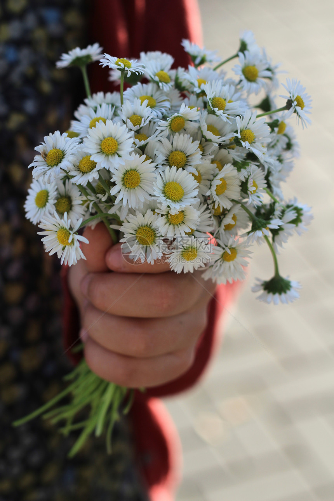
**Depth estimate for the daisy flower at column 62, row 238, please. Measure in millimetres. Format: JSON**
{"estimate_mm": 280}

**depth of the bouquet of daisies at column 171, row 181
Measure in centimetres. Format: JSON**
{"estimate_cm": 27.2}

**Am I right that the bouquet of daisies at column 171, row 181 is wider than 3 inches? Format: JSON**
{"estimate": true}

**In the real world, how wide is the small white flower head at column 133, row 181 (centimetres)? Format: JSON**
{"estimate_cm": 2.1}

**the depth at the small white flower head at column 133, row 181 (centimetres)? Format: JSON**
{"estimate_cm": 27.4}

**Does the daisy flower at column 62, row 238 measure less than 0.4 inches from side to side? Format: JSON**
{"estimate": false}

